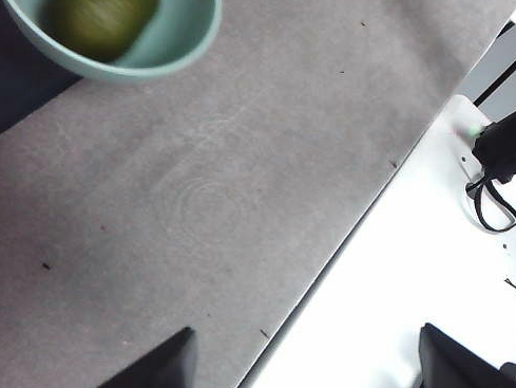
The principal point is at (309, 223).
Query: Suppose the fingertips of the gripper sit at the origin. Along the camera axes, x right, y down, z forward, where is the avocado, in mm?
Result: (-137, -171, 194)
